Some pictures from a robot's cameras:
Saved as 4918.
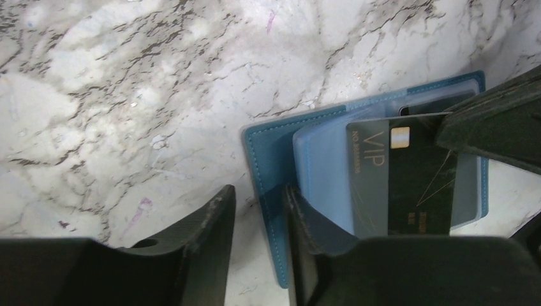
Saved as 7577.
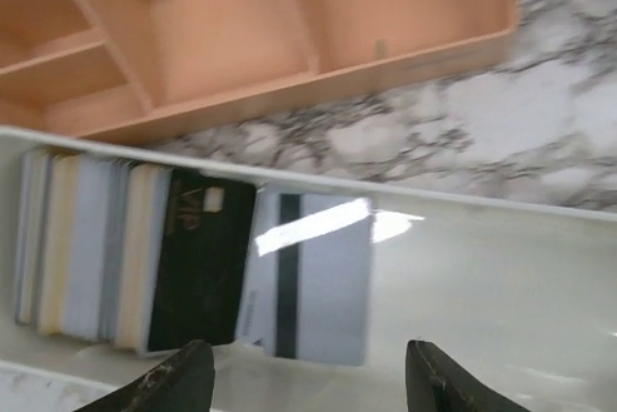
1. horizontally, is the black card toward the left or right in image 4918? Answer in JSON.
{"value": "right"}
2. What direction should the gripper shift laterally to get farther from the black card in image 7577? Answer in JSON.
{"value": "right"}
